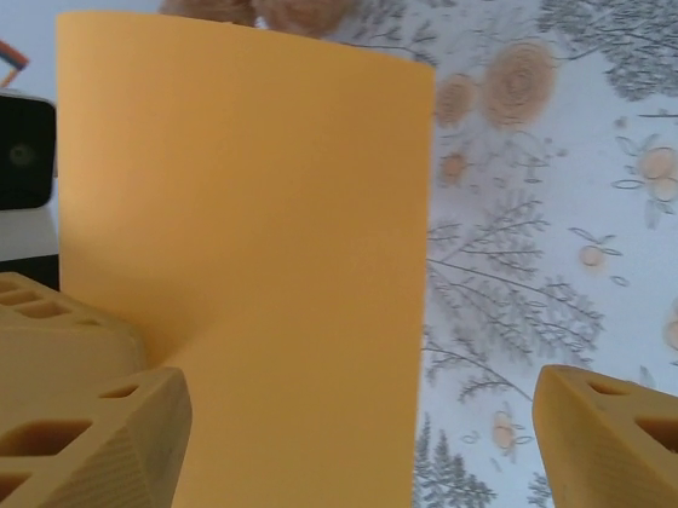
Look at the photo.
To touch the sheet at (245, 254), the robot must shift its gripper 30 millimeters left, 9 millimeters up and 37 millimeters forward.
